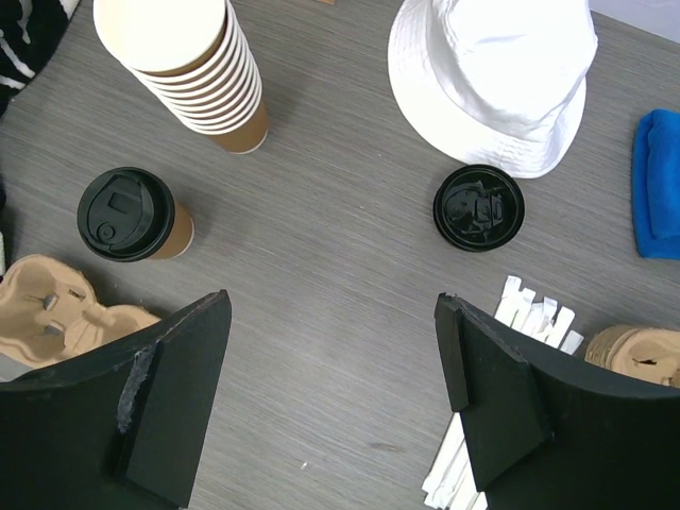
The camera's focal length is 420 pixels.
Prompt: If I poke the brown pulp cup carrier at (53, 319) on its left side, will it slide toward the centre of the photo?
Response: yes

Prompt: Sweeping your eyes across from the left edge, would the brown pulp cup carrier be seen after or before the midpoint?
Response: before

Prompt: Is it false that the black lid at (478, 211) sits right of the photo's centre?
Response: no

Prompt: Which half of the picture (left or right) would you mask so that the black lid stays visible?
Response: left

